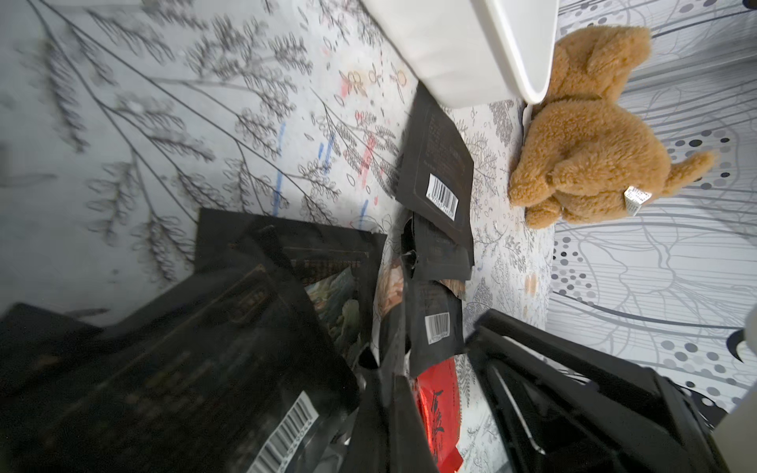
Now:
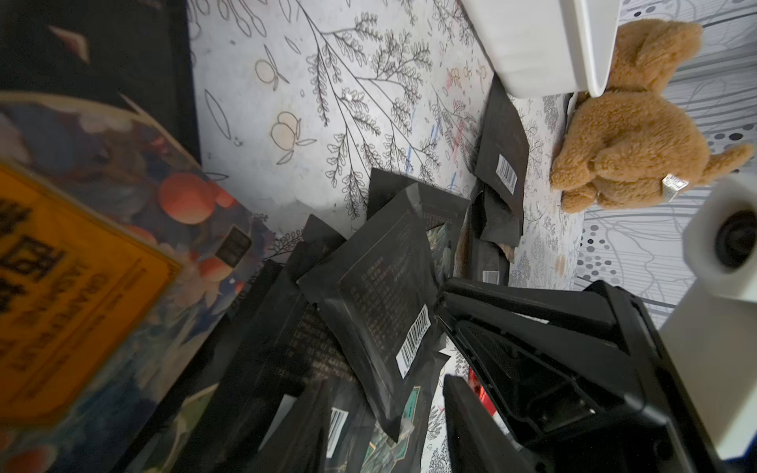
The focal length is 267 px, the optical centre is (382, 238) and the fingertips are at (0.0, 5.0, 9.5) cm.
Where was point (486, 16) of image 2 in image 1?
[385, 9]
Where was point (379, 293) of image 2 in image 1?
[177, 412]
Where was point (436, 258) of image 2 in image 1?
[329, 319]
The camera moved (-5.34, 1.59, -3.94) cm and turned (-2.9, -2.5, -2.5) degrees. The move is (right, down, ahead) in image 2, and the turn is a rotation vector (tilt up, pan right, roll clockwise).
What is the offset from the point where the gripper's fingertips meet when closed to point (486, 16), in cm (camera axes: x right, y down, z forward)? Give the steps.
Same point in image 1: (385, 9)
Lens distortion: small
Corrected for the turn = (385, 9) rotated by (2.9, 2.5, 2.5) degrees = (408, -15)
Parallax in x = 408 − 486 = -78 px
Pixels from centre = 408 − 382 = 26 px
Depth = (focal length × move right − pixels from centre × move ahead) ÷ parallax = (267 × (-5.34) − 26 × (-3.94)) ÷ (-78) = (-1425.78 − (-102.44)) ÷ (-78) = -1323.34 ÷ (-78) = 17.0 cm
Right of the camera ≈ 6.7 cm
Down from the camera ≈ -13.3 cm
From the fingertips = (right, down, depth) − fingertips = (6.7, -13.3, 17.0) − (0.0, 5.0, 9.5) = (6.7, -18.3, 7.5) cm
Between the fingers? no
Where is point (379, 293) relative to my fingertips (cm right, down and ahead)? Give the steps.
Same point in image 1: (177, 412)
Lens distortion: small
Corrected for the turn = (177, 412) rotated by (2.9, 2.5, 2.5) degrees = (194, 380)
Parallax in x = 194 − 379 = -185 px
Pixels from centre = 194 − 382 = -188 px
Depth = (focal length × move right − pixels from centre × move ahead) ÷ parallax = (267 × (-5.34) − (-188) × (-3.94)) ÷ (-185) = (-1425.78 − 740.72) ÷ (-185) = -2166.5 ÷ (-185) = 11.7 cm
Right of the camera = (x − centre x) × depth ÷ focal length = (379 − 382) × 11.7 ÷ 267 = -0.1 cm
Down from the camera = (y − centre y) × depth ÷ focal length = (293 − 238) × 11.7 ÷ 267 = 2.4 cm
From the fingertips = (right, down, depth) − fingertips = (-0.1, 2.4, 11.7) − (0.0, 5.0, 9.5) = (-0.1, -2.6, 2.2) cm
Between the fingers? no
